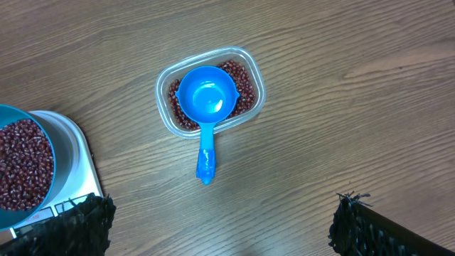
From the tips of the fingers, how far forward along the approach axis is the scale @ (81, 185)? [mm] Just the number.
231
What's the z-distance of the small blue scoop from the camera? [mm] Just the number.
380
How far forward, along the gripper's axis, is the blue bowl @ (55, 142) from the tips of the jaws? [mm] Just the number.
201
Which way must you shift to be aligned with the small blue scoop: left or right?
left
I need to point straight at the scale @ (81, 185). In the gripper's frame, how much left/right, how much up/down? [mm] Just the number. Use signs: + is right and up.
-240, -174
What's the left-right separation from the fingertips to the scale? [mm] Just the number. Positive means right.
-240
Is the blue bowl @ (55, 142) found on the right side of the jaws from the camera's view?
No
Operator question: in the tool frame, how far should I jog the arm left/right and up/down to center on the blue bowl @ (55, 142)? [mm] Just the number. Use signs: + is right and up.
-233, -78
